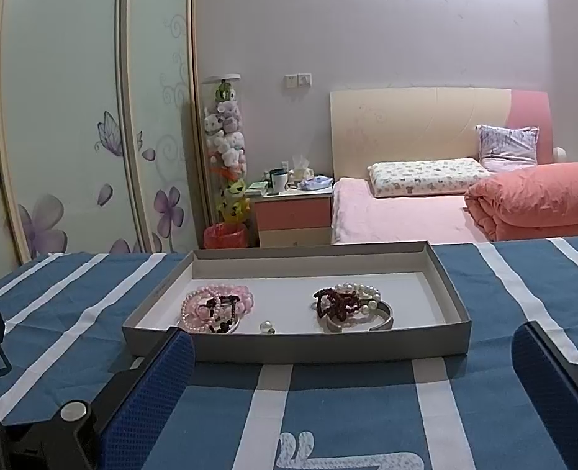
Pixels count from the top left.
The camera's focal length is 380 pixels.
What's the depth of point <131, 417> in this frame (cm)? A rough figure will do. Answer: The camera is 7 cm from point <131, 417>.
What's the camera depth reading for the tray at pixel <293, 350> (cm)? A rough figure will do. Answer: The tray at pixel <293, 350> sits about 32 cm away.
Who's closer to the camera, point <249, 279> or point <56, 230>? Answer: Point <249, 279>, by the look of it.
